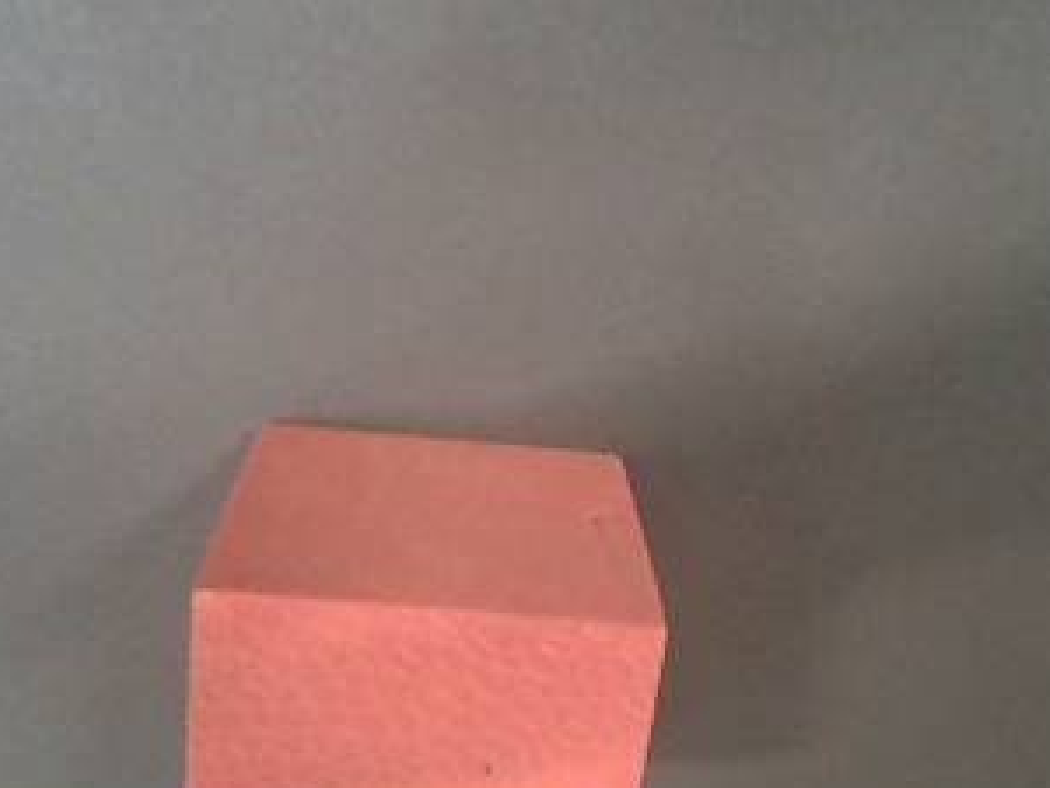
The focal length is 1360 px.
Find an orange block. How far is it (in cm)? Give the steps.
Location: (421, 723)
Endpoints: (186, 700), (650, 739)
Apparent span = sqrt((650 - 186)**2 + (739 - 700)**2) = 466 px
Actual span ~ 5.9 cm
Distance = focal length * actual span / apparent span = 1360 * 5.9 / 466 = 17.2 cm
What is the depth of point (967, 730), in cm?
24.2
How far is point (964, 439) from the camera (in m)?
0.226
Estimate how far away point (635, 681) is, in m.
0.171
